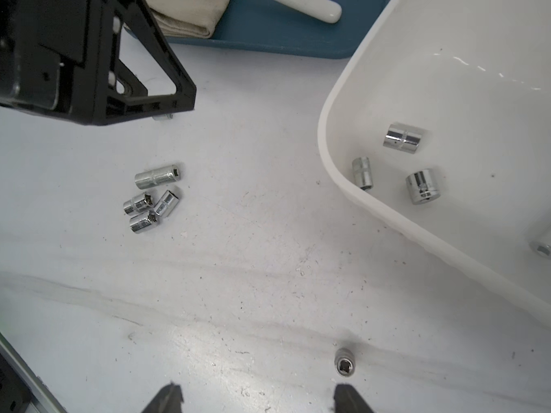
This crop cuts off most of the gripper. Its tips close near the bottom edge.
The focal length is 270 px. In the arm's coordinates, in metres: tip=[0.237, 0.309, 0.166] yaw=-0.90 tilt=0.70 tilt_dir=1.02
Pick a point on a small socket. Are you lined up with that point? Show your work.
Small socket: pixel (345, 358)
Going straight down, the gripper lands at: (308, 340)
Error right in the picture ~ 0.029 m
Error up in the picture ~ -0.008 m
Picture right, in the arm's axes = (cos(yaw), sin(yaw)) = (cos(-0.90), sin(-0.90)) = (0.622, -0.783)
Picture up, in the arm's axes = (-sin(yaw), cos(yaw)) = (0.783, 0.622)
Move = error right * picture right + error up * picture up = 0.029 * (0.622, -0.783) + (-0.008) * (0.783, 0.622) = (0.012, -0.028) m
Goal = tip + move = (0.237, 0.309) + (0.012, -0.028) = (0.249, 0.281) m
Length of the move = sqrt(0.012**2 + (-0.028)**2) = 0.030 m
Lined up (within 0.02 m)? 0.030 >= 0.02, so no
